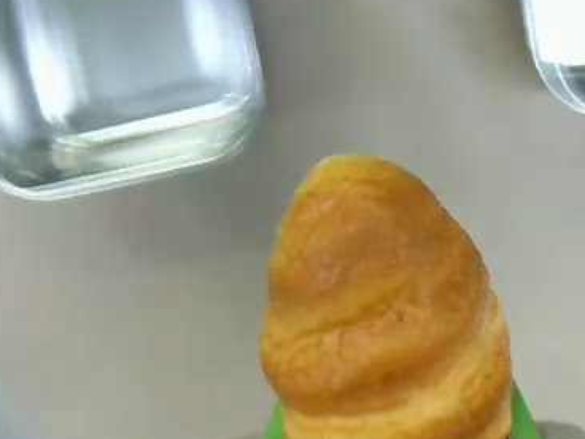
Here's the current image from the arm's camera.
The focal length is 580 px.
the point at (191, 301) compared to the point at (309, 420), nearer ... the point at (309, 420)
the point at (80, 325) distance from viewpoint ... 31.8 centimetres
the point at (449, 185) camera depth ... 27.3 centimetres
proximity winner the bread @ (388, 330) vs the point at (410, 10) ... the bread @ (388, 330)
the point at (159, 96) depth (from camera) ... 26.9 centimetres
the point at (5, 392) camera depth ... 34.3 centimetres
